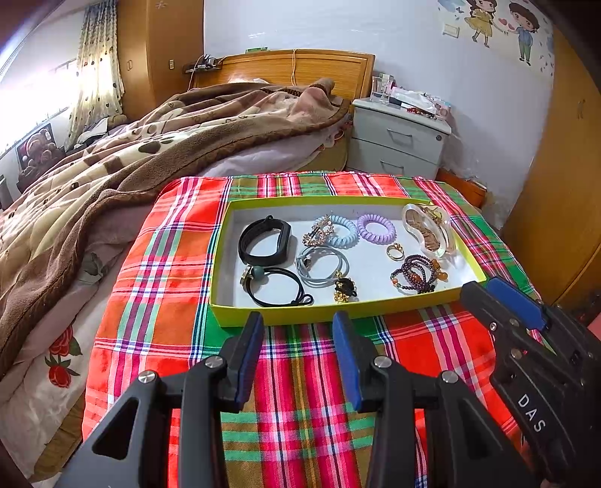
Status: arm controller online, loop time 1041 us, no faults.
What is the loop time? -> The loop time is 1041 us.
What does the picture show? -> Robot grippers face a shallow box of hair ties, bracelets and other small accessories in a bedroom, with an unmade bed behind it.
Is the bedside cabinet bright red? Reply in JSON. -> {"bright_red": false, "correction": "The bedside cabinet is grey with a white top."}
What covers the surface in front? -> It is covered with a colourful plaid cloth, mostly red and green.
does the spot at (190, 138) exceed 32 centimetres in distance from the camera
Format: JSON -> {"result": true}
